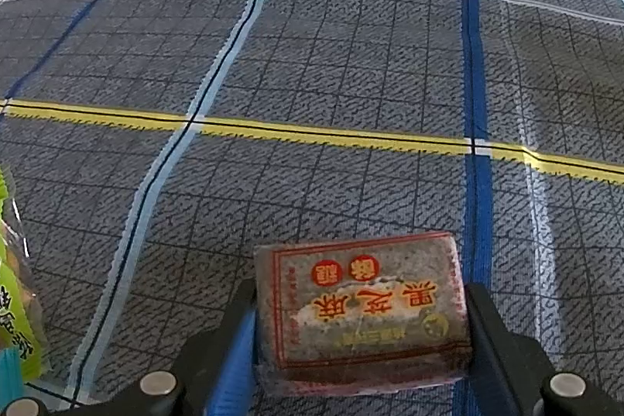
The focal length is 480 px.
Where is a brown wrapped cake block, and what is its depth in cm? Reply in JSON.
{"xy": [362, 310], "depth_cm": 10.3}
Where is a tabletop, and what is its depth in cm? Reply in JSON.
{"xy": [370, 66], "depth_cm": 19.2}
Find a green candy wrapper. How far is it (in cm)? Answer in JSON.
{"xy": [2, 267], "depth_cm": 11.4}
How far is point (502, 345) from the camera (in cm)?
9.0
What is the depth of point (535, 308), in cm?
12.5
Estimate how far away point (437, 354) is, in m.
0.098
